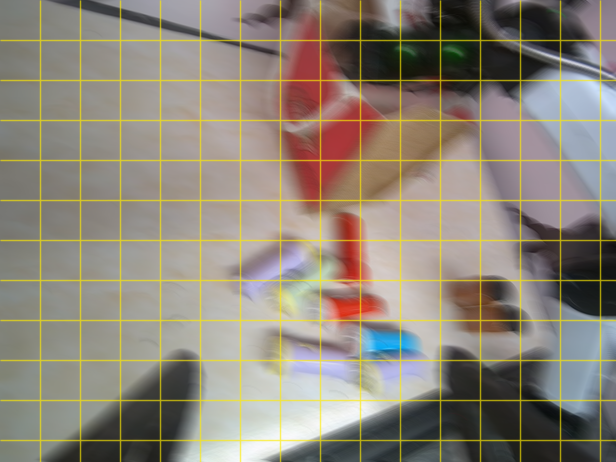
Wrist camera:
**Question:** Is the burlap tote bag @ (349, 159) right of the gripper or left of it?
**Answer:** right

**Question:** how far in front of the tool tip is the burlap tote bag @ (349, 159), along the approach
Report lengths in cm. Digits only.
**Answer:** 29.1

